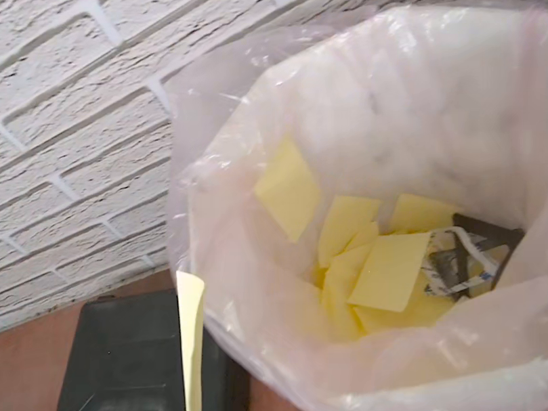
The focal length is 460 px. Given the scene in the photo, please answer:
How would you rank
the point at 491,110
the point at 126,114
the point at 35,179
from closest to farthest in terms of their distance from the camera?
the point at 491,110 < the point at 126,114 < the point at 35,179

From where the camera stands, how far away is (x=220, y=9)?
1.373 ft

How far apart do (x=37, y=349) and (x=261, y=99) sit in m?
0.617

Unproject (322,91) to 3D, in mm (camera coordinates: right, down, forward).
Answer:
(32, -77, 339)

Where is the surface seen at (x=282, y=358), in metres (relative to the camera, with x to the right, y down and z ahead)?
(0.002, 0.067, 0.217)

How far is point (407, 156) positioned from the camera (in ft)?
1.282

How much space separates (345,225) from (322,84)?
0.136 meters

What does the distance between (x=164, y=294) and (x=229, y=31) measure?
11.82 inches

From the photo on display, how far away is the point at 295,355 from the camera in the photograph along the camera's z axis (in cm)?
22.1

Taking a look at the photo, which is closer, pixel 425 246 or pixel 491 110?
pixel 491 110

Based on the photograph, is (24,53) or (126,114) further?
(126,114)

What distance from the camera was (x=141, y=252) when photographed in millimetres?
664

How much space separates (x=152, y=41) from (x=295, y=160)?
19.4 centimetres

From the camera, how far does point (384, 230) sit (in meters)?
0.452

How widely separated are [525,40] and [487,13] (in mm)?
25

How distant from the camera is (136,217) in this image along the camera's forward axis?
604mm

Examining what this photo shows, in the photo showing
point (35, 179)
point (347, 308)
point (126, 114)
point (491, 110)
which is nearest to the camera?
point (491, 110)

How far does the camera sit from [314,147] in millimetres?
363

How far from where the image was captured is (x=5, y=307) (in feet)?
2.362

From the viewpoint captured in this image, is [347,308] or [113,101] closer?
[347,308]

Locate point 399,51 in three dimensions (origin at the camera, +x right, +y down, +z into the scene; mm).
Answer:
(81, -97, 324)

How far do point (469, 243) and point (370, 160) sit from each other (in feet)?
0.355

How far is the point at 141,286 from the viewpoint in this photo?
0.682 m
